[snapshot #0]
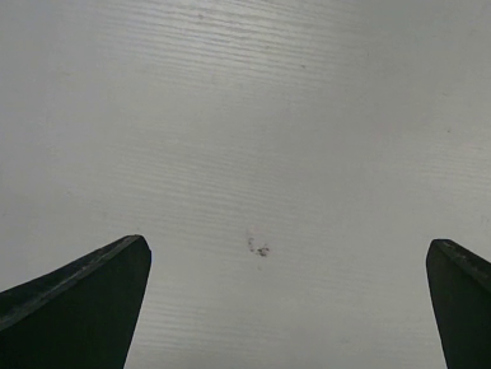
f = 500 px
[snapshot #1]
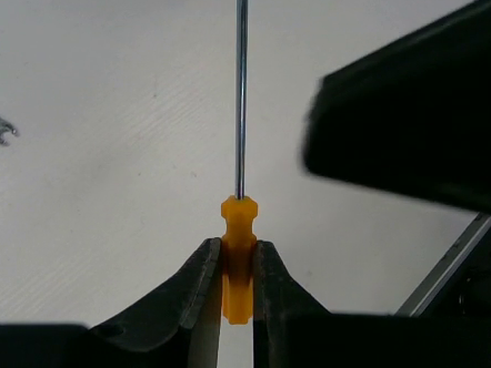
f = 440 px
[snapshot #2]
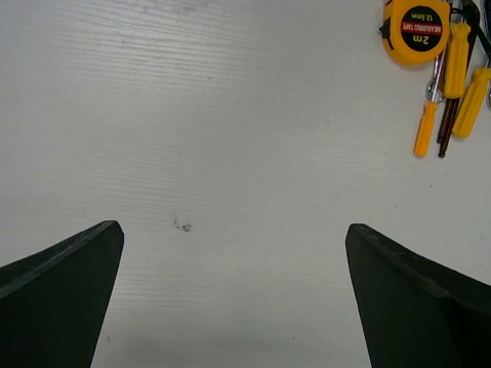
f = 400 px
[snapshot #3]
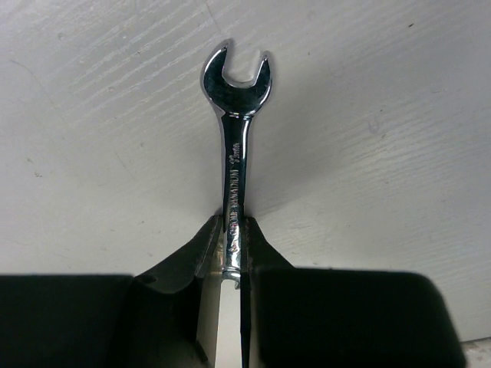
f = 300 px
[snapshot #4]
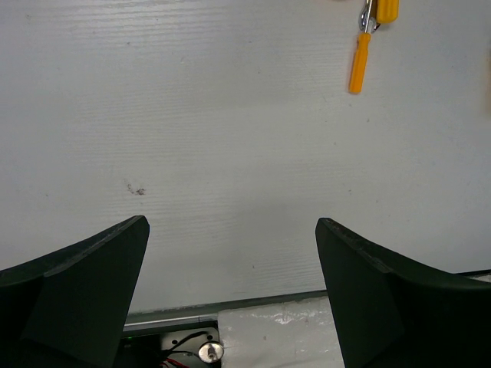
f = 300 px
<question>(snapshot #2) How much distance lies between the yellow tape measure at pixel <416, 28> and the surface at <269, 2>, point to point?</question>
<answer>About 5.1 inches.</answer>
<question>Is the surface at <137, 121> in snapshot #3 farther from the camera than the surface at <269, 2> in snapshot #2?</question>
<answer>No.</answer>
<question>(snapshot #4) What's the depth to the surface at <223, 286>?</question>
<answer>About 13.0 inches.</answer>
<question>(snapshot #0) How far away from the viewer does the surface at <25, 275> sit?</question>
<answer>About 13.7 inches.</answer>
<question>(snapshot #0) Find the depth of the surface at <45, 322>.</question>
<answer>About 3.8 inches.</answer>
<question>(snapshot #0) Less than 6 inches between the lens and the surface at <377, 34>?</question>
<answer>No.</answer>
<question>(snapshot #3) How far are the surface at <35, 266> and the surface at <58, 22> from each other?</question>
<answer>About 5.5 inches.</answer>
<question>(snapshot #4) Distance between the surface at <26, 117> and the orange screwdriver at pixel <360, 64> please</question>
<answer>About 11.6 inches.</answer>
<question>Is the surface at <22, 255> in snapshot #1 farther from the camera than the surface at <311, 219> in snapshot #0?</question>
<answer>No.</answer>
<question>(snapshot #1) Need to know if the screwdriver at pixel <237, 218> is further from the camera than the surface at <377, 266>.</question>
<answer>No.</answer>
